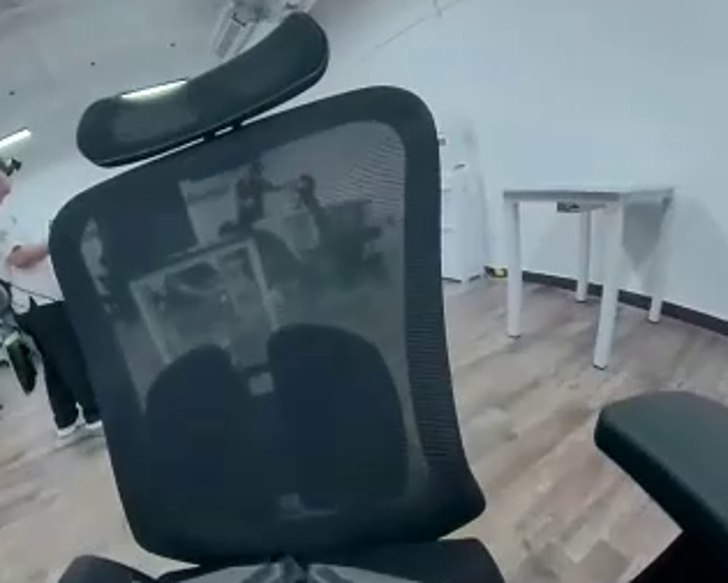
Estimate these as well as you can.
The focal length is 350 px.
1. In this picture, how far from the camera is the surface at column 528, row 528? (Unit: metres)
0.773 m
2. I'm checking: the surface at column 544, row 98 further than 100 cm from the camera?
Yes
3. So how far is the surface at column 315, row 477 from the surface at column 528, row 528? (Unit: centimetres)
76.3 cm
